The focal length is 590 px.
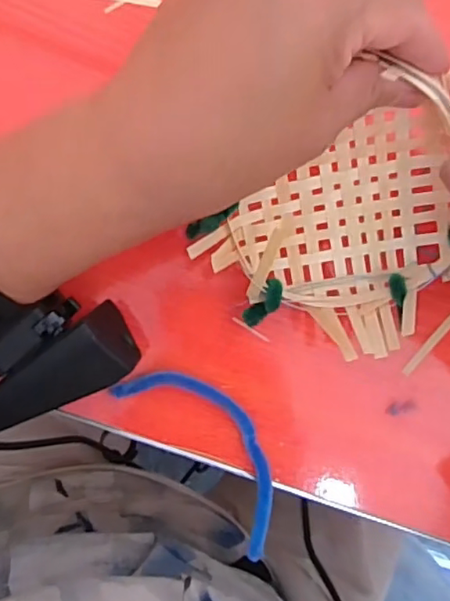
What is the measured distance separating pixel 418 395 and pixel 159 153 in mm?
180

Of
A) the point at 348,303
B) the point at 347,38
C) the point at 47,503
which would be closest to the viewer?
the point at 347,38

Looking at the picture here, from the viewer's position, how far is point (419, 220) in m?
0.27

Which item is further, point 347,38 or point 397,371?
point 397,371

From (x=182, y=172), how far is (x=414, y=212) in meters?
0.12

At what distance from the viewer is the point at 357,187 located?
10.37 inches

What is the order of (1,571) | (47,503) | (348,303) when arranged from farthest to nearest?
(47,503) > (1,571) > (348,303)

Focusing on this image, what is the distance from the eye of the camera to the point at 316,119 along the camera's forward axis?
19.7 cm

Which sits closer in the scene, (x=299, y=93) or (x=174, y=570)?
(x=299, y=93)

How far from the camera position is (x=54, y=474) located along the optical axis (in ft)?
1.43

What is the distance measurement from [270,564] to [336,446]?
0.759 feet

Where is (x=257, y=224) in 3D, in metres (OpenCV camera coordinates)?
(0.014, -0.034, 0.267)

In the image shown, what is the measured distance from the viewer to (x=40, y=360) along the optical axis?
9.18 inches

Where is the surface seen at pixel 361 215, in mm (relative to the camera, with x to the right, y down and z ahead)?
(61, -38, 268)

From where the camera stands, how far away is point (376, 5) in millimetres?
179

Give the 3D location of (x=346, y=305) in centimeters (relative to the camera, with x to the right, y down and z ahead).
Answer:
(5.5, 0.2, 27.2)

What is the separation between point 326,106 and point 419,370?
0.15m

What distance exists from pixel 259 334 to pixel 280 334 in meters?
0.01

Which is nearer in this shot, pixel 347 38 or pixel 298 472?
pixel 347 38

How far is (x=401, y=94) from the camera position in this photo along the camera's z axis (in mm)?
225

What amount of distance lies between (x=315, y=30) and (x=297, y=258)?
4.62 inches

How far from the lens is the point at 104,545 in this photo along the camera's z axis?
0.34 m

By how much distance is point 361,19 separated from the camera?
6.94 inches
